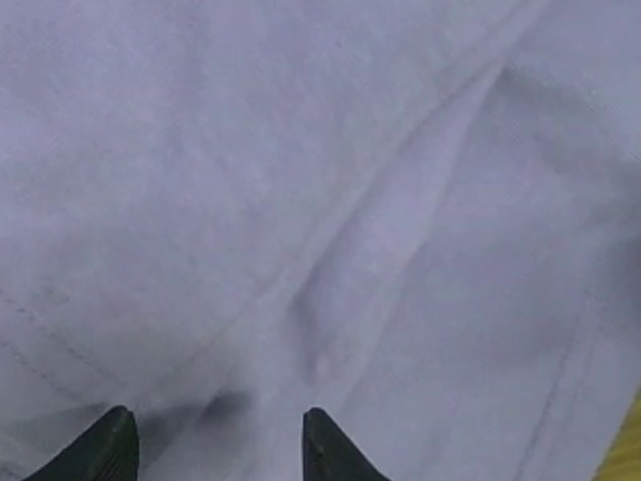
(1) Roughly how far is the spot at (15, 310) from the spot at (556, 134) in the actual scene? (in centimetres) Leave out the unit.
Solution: 12.2
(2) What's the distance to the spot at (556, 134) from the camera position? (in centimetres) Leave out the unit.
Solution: 18.6
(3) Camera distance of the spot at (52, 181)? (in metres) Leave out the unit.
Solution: 0.137
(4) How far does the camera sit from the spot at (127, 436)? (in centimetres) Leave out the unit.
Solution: 12.9
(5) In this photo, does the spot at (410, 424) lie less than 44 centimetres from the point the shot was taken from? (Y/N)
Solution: Y
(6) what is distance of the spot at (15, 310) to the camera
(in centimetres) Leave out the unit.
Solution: 13.6
